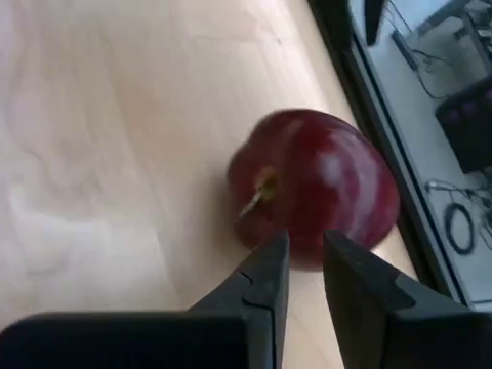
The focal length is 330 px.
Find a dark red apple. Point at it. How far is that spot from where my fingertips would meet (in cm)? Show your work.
Where the fingertips would meet: pixel (310, 242), depth ~ 10.9 cm
Dark red apple: pixel (311, 180), depth ~ 12.7 cm
Forward = object depth - fingertip depth = 12.7 - 10.9 = 1.8 cm
Right of the fingertips ~ 0.2 cm
Down from the fingertips ~ -2.0 cm
Total distance = sqrt(forward**2 + right**2 + down**2) = sqrt(1.8**2 + 0.2**2 + (-2.0)**2) = 2.7 cm
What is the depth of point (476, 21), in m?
2.326
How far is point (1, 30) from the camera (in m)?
0.137
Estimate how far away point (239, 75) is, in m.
0.200
